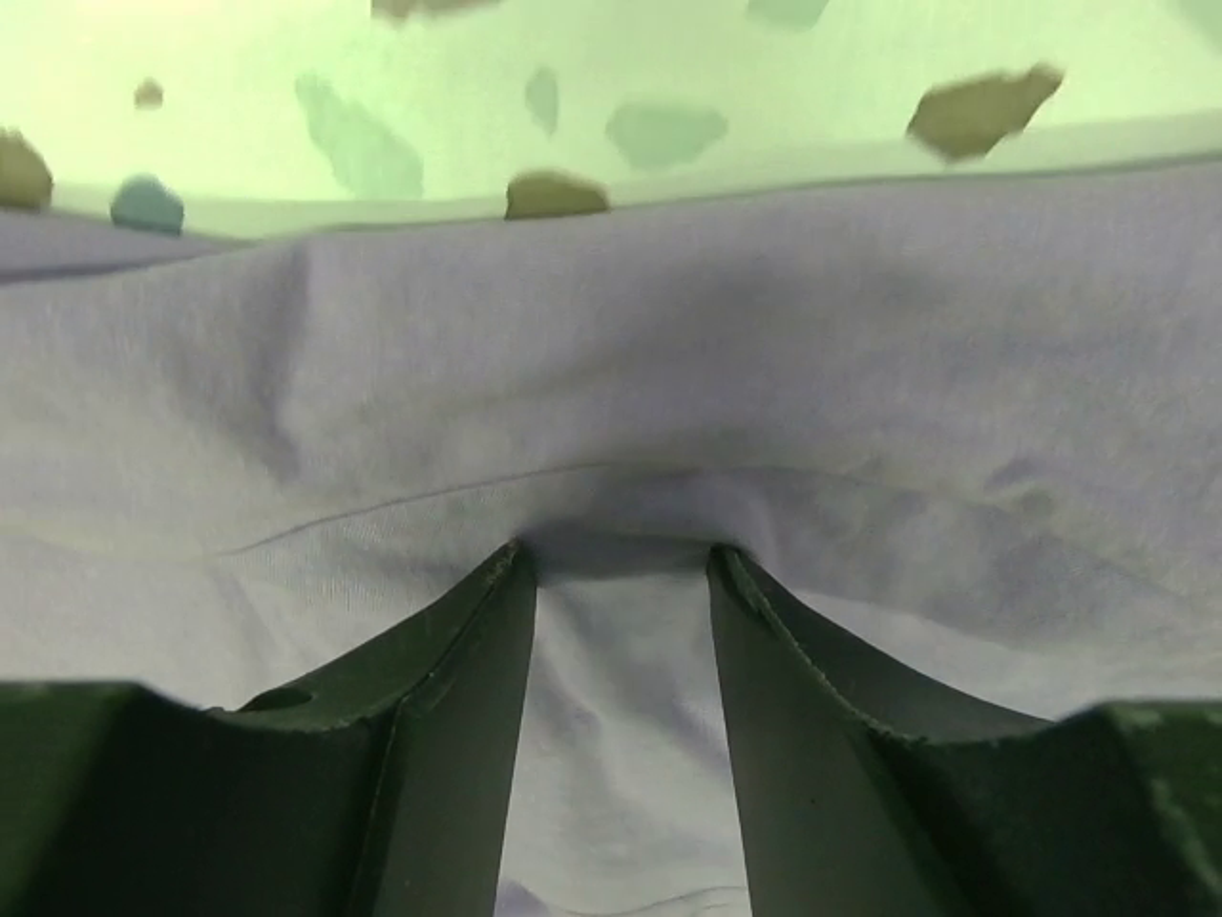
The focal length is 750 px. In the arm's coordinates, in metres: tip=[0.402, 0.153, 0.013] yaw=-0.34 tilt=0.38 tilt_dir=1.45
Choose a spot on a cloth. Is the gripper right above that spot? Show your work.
Cloth: pixel (930, 392)
Spot straight below the gripper: (619, 560)
Offset right in the image: about 0.053 m
Offset up in the image: about 0.039 m
Image right, in the arm's axes = (cos(yaw), sin(yaw)) = (cos(-0.34), sin(-0.34)) = (0.943, -0.333)
Image up, in the arm's axes = (-sin(yaw), cos(yaw)) = (0.333, 0.943)
Move = offset right * image right + offset up * image up = 0.053 * (0.943, -0.333) + 0.039 * (0.333, 0.943) = (0.063, 0.019) m
New position = tip + move = (0.402, 0.153) + (0.063, 0.019) = (0.465, 0.172) m
Length of the move = sqrt(0.063^2 + 0.019^2) = 0.066 m
Lined up (within 0.02 m)? 0.066 >= 0.02, so no
